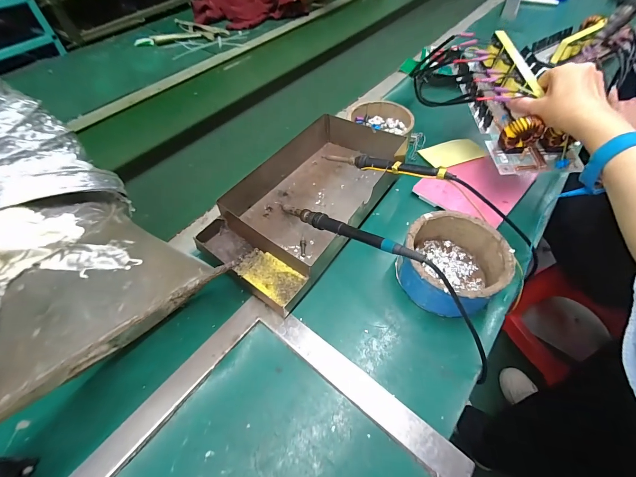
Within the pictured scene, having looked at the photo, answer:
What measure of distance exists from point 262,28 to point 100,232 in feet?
3.230

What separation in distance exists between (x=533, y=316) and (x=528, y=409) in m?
0.684

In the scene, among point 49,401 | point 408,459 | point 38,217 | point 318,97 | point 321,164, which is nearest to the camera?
point 38,217

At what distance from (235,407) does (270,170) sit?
324mm

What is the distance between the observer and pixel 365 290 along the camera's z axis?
1.272 feet

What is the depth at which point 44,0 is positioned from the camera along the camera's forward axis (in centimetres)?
99.7

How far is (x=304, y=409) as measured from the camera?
0.315 meters

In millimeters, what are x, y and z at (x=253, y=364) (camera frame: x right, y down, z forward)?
(-75, 145, 338)

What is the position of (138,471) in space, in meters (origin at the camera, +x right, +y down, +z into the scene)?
(-0.176, 0.229, 0.288)

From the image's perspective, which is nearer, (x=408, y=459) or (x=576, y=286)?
(x=408, y=459)

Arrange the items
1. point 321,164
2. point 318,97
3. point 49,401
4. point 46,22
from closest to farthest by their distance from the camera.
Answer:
point 49,401 < point 321,164 < point 318,97 < point 46,22

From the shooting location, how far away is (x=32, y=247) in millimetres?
205

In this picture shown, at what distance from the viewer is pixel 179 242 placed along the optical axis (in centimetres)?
44.4

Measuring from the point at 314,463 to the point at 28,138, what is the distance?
0.385 meters

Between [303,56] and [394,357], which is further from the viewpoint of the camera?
[303,56]

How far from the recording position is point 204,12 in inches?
38.90

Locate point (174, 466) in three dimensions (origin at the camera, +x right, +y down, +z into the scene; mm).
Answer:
(-142, 226, 290)

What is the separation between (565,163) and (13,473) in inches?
28.41

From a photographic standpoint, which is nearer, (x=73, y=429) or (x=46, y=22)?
(x=73, y=429)

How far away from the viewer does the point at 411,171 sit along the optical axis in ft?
1.364

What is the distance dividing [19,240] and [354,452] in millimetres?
335

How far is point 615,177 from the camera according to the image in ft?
0.975

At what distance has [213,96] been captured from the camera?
0.748m
